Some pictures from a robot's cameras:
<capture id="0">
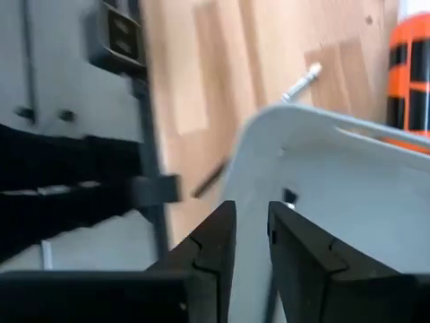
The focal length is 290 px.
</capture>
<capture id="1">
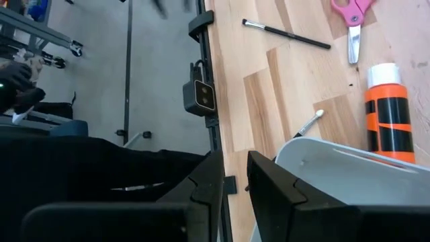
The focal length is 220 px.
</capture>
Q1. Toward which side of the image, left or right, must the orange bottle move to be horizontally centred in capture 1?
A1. left

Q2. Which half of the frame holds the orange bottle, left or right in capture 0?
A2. right

